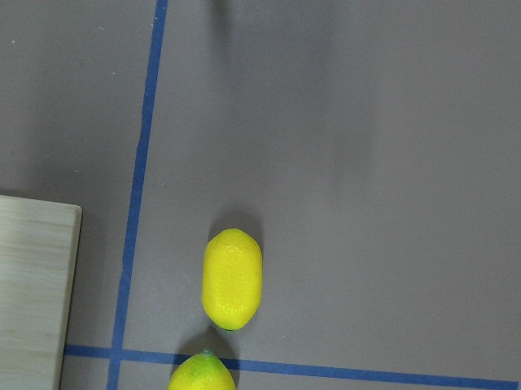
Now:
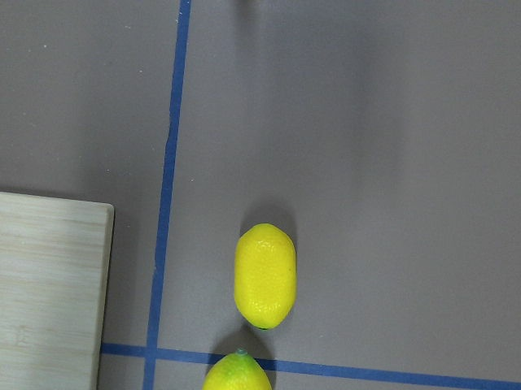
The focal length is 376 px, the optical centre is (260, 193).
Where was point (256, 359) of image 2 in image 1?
[221, 359]
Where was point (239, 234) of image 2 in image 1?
[208, 238]
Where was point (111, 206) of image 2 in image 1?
[79, 208]
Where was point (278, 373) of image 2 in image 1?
[242, 372]
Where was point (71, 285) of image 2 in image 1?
[35, 287]
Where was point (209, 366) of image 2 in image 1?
[175, 366]
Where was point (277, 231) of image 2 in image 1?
[245, 237]
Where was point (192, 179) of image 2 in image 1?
[162, 183]
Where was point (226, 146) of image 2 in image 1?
[198, 152]
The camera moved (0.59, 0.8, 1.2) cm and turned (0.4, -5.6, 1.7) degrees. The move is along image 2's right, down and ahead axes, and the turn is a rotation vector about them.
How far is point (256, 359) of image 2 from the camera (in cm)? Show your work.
In image 1: (221, 359)
Lens distortion: small
With the camera's turn undone = (221, 359) rotated by (-0.4, 5.6, -1.7) degrees = (263, 362)
Parallax in x = 263 - 256 = 7 px, too small to triangulate
Estimated depth ≈ 33.3 cm
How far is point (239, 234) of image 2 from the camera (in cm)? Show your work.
In image 1: (208, 238)
Lens distortion: small
With the camera's turn undone = (208, 238) rotated by (-0.4, 5.6, -1.7) degrees = (246, 241)
Parallax in x = 246 - 239 = 7 px, too small to triangulate
Estimated depth ≈ 33.7 cm
